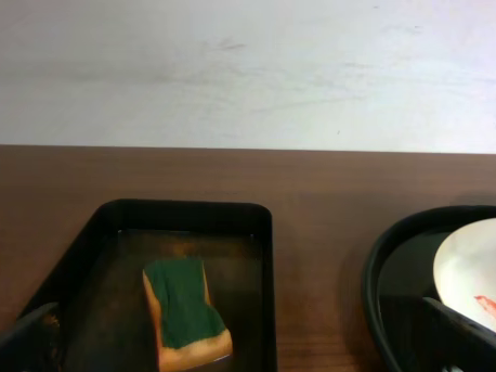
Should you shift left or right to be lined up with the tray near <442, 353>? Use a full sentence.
For alignment with the tray near <442, 353>, the direction of travel is right.
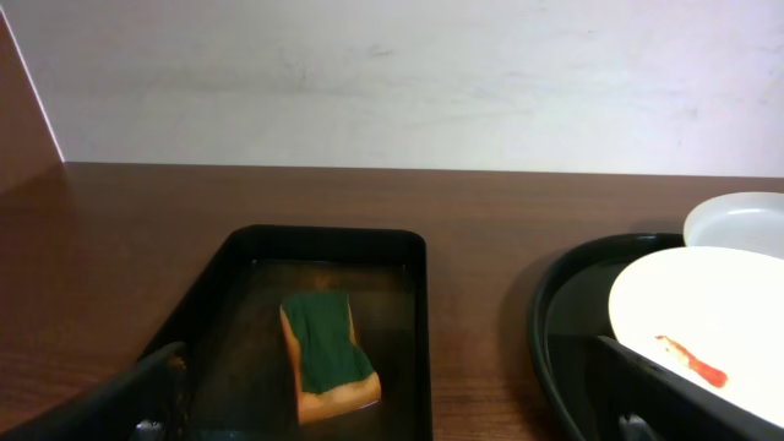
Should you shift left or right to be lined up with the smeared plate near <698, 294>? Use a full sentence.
For alignment with the smeared plate near <698, 294>, the direction of travel is right.
